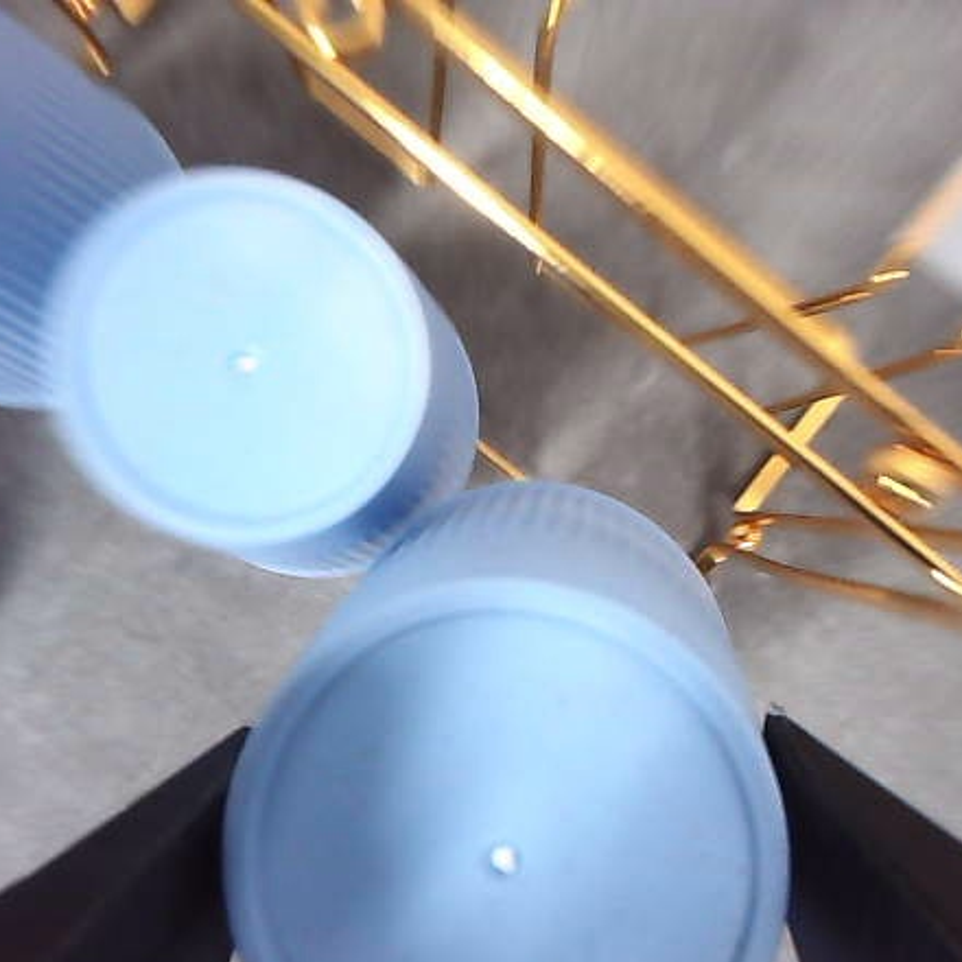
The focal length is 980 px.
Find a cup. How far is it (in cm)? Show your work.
Pixel: (506, 831)
Edges: (239, 766), (768, 766)
Size in the image = 768 - 239 = 529 px
Real size ≈ 5.3 cm
Distance from the camera = focal length * real size / size in the image = 980 * 5.3 / 529 = 9.8 cm
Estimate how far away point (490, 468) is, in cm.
29.2
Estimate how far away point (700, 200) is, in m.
0.279
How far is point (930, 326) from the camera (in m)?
0.271
